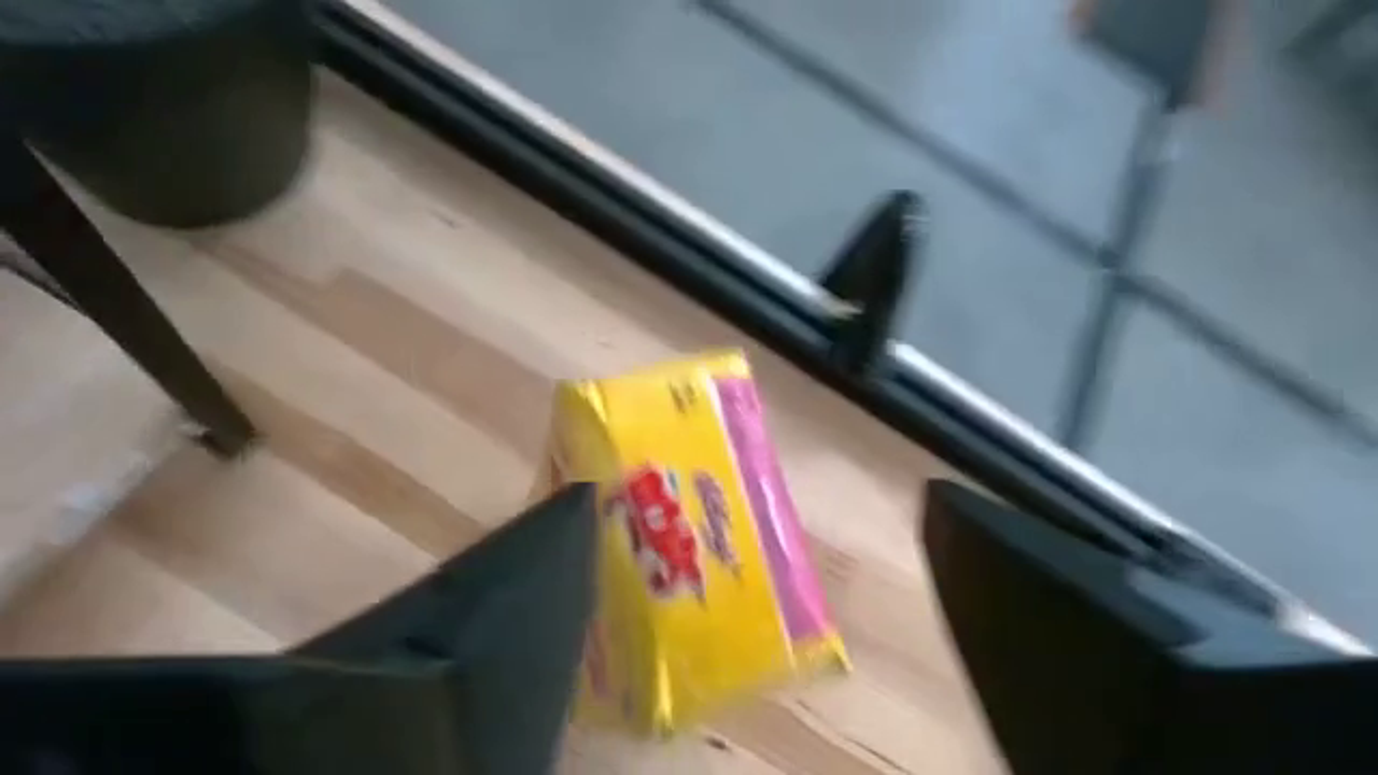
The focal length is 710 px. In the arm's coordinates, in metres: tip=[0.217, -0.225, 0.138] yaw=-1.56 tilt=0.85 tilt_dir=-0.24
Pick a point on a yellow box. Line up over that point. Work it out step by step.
Yellow box: pixel (687, 537)
Going straight down, the gripper lands at: (724, 550)
Offset right in the image ≈ -0.007 m
Offset up in the image ≈ 0.001 m
Image right, in the arm's axes = (cos(yaw), sin(yaw)) = (cos(-1.56), sin(-1.56)) = (0.011, -1.000)
Image up, in the arm's axes = (-sin(yaw), cos(yaw)) = (1.000, 0.011)
Move = offset right * image right + offset up * image up = -0.007 * (0.011, -1.000) + 0.001 * (1.000, 0.011) = (0.001, 0.007) m
New position = tip + move = (0.217, -0.225) + (0.001, 0.007) = (0.218, -0.218) m
Length of the move = sqrt(0.001^2 + 0.007^2) = 0.007 m
Lined up before moving (within 0.02 m)? 0.007 < 0.02, so yes
